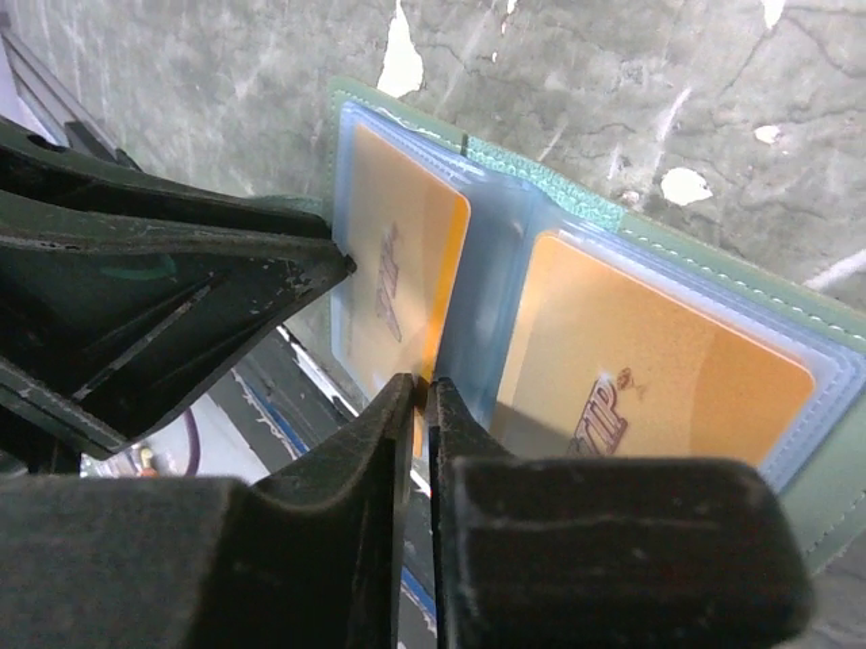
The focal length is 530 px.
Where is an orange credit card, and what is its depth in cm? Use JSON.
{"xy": [620, 371], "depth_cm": 10.5}
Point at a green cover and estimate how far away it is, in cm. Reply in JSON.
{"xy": [826, 499], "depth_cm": 8.9}
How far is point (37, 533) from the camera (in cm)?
3.1
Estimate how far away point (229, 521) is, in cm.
3.2
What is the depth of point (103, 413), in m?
0.142
